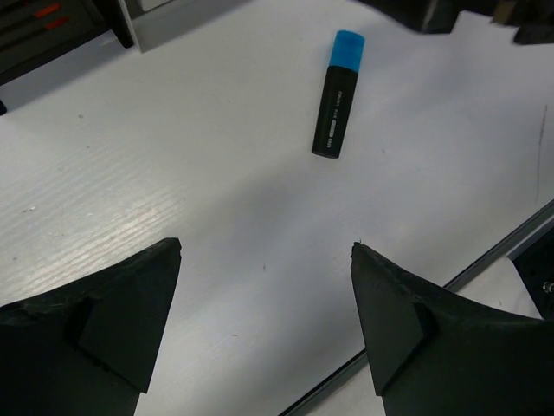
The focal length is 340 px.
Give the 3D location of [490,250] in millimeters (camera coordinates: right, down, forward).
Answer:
(206, 38, 326)

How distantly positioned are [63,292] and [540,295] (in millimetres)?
396

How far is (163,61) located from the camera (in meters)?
0.260

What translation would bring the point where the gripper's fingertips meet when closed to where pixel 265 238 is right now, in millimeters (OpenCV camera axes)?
(-3, 6, 126)

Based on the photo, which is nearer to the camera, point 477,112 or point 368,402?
point 368,402

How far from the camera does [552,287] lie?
32.4cm

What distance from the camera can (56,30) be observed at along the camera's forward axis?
0.686 feet

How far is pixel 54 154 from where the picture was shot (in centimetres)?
24.2

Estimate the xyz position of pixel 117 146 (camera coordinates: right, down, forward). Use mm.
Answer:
(-119, -48, 252)

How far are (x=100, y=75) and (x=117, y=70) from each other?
0.012 meters

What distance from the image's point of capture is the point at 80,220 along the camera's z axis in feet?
0.803

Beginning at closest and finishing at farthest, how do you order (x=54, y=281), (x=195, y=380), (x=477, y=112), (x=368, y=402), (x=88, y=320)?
(x=88, y=320) < (x=54, y=281) < (x=195, y=380) < (x=368, y=402) < (x=477, y=112)

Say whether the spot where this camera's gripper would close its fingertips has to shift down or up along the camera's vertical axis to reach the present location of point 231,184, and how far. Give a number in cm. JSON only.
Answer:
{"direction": "up", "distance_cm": 3.8}

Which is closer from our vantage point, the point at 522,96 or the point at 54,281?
the point at 54,281

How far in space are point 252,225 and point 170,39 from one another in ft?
0.519

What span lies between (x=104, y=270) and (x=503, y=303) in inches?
13.92

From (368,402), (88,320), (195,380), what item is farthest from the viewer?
(368,402)

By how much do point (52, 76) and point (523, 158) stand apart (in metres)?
0.422

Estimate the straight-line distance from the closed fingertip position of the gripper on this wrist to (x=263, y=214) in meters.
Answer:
0.127

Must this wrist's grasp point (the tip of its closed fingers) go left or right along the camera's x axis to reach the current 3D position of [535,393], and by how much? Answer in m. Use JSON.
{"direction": "right", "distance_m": 0.042}

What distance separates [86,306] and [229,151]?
204mm

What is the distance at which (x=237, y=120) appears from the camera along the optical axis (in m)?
0.272

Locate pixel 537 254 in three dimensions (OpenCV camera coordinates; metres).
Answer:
(0.251, 0.042, 0.324)

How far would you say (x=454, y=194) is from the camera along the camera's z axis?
1.041 ft

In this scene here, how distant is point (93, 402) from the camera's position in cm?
8.3

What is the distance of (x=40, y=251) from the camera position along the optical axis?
0.782 ft

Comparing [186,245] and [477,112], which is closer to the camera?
[186,245]
